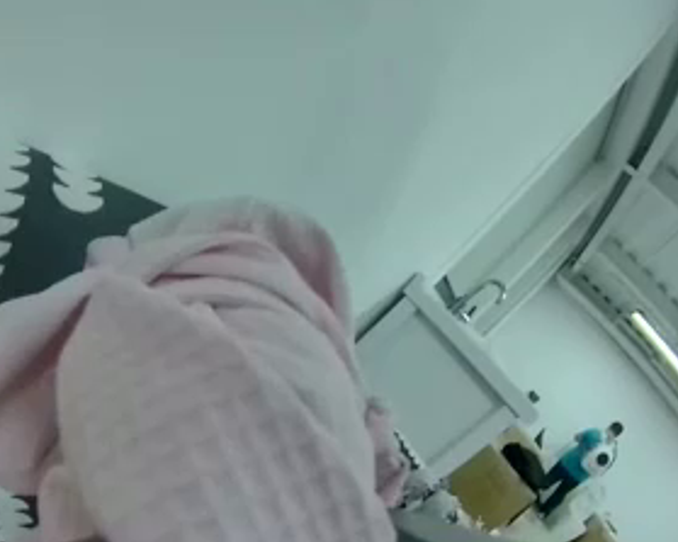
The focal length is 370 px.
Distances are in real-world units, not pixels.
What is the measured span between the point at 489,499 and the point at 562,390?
265.3 centimetres

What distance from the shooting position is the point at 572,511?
147.60 inches

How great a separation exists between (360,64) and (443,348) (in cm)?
76.0

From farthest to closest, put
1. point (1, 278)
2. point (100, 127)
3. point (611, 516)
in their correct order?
point (611, 516) > point (100, 127) > point (1, 278)

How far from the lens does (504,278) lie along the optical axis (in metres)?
2.58

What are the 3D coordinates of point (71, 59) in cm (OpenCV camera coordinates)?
(-19.1, -16.7, 21.9)

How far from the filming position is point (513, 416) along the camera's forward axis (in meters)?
0.86

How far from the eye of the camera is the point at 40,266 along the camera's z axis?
8.82 inches

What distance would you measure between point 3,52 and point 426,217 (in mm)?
763

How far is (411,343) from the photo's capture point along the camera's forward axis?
100.5 cm

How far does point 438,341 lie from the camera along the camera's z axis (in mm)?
979

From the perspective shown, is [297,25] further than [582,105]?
No

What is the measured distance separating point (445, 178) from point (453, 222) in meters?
0.22

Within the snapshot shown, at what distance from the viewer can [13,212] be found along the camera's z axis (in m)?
0.20

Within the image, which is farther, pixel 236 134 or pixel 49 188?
pixel 236 134

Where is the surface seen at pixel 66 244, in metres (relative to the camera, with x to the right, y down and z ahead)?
(-0.207, -0.027, 0.239)

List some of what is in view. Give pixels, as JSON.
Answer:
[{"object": "cloth", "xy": [222, 441]}]

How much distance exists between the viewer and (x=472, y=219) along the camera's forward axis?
40.96 inches
